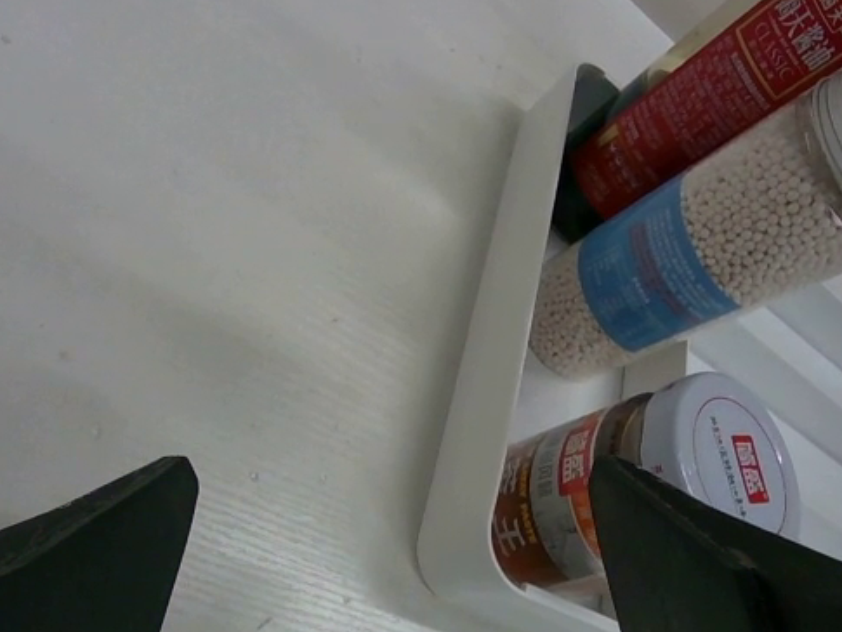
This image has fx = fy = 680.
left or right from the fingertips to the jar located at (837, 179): Right
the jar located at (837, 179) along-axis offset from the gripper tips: 9.4 centimetres
